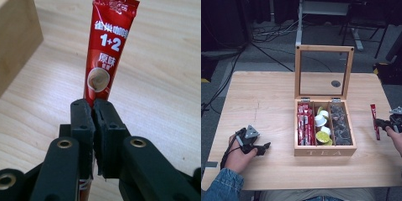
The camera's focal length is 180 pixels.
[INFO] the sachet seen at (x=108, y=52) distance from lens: 0.10 meters.
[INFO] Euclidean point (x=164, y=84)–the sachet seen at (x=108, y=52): 0.13 meters.
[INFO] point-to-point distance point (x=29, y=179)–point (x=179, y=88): 0.18 meters.
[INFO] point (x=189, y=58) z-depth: 0.23 meters.
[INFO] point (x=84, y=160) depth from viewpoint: 0.08 meters.
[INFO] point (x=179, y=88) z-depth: 0.20 meters.
